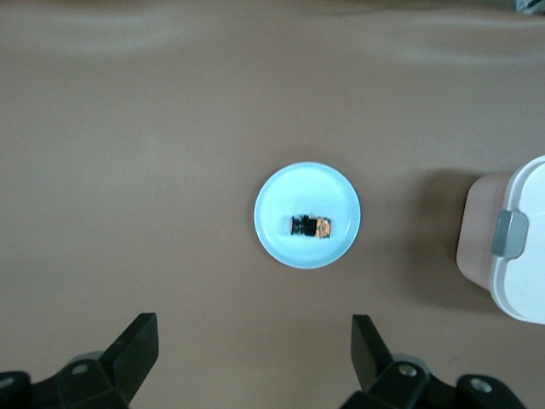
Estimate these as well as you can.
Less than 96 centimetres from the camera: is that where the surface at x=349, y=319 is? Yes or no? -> Yes
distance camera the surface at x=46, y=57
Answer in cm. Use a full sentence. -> In camera coordinates, the surface at x=46, y=57 has a depth of 56.4 centimetres.
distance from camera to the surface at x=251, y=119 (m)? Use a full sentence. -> The surface at x=251, y=119 lies at roughly 0.582 metres from the camera.
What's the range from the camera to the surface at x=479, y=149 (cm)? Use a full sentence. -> From the lens, the surface at x=479, y=149 is about 59.8 centimetres away.
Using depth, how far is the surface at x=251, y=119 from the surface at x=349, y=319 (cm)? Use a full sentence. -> The estimated distance from the surface at x=349, y=319 to the surface at x=251, y=119 is 40.7 centimetres.
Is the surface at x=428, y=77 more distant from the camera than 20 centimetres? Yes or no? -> Yes
